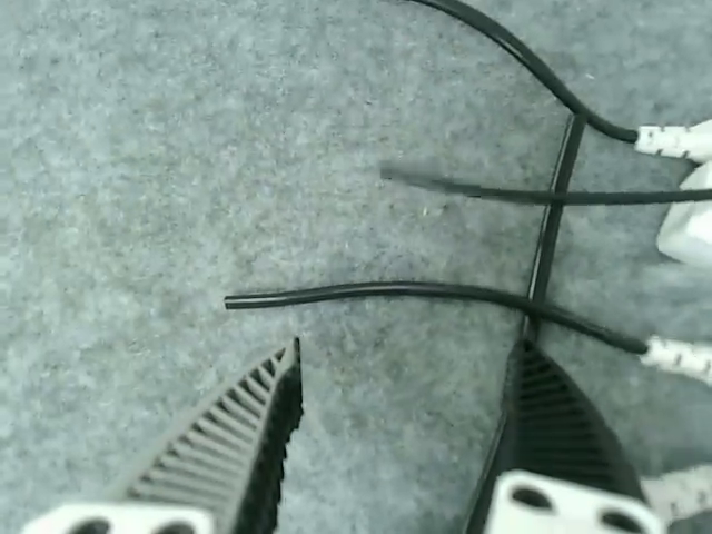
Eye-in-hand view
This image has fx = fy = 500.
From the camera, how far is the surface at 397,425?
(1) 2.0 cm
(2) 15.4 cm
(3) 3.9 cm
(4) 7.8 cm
2
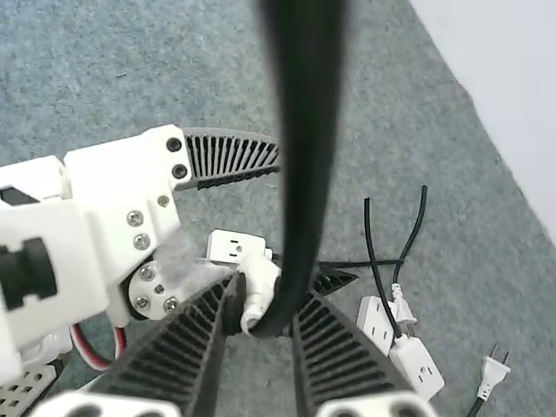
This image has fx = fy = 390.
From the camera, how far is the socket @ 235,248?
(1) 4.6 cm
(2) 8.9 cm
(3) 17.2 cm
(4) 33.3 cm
4
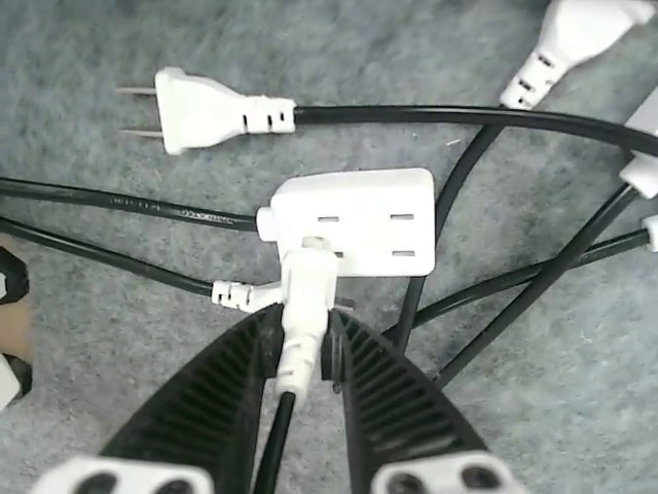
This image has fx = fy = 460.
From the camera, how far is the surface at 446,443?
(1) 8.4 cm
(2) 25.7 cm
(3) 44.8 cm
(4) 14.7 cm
1
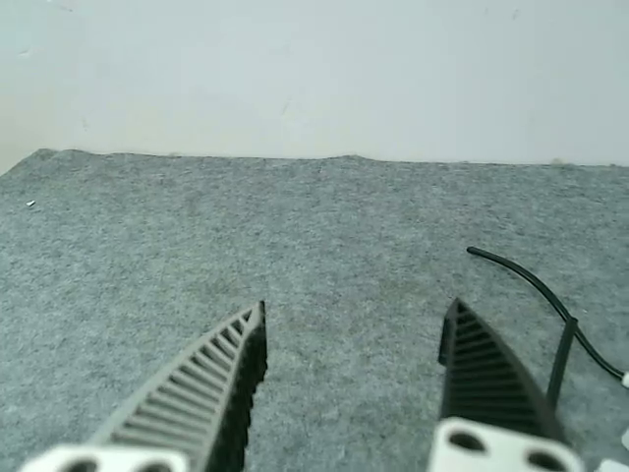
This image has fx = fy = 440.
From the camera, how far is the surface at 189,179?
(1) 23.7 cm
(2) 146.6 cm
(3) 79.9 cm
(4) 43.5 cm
4
